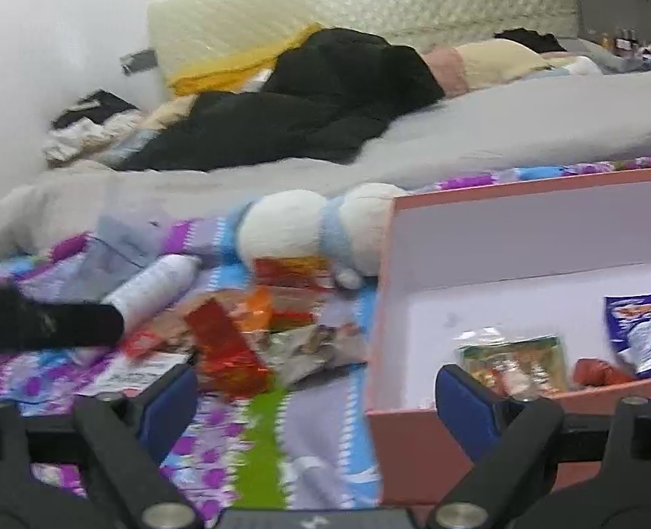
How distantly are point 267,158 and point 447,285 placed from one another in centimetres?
48.9

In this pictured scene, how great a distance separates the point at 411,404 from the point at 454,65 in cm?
106.2

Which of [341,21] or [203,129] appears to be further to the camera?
[341,21]

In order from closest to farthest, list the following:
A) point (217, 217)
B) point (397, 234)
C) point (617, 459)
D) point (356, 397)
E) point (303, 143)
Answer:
point (617, 459), point (356, 397), point (397, 234), point (217, 217), point (303, 143)

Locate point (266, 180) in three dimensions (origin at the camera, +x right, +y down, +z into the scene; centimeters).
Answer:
(-10.2, -14.4, 84.9)

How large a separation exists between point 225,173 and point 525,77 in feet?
2.679

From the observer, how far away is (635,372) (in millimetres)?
347

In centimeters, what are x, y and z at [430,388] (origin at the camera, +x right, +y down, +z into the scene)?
(9.3, 10.9, 42.4)

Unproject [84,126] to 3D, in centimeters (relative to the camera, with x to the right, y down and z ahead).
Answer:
(-96.7, -55.2, 178.8)

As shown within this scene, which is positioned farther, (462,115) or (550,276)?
(462,115)

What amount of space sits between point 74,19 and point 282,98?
1.696 metres

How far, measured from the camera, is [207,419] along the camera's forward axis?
45.5cm

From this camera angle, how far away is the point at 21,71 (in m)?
1.640

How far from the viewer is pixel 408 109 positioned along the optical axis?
103.3cm

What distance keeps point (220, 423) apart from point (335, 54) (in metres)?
0.851

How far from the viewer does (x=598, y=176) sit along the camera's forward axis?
1.524 ft

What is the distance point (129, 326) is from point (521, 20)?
193.4cm

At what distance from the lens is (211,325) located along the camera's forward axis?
0.472 meters

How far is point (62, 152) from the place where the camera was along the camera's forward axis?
1.769 m

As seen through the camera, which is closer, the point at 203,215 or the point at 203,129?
the point at 203,215

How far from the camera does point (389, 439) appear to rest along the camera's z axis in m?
0.262

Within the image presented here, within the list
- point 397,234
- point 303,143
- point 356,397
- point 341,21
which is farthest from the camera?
point 341,21

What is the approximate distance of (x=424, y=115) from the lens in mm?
1011
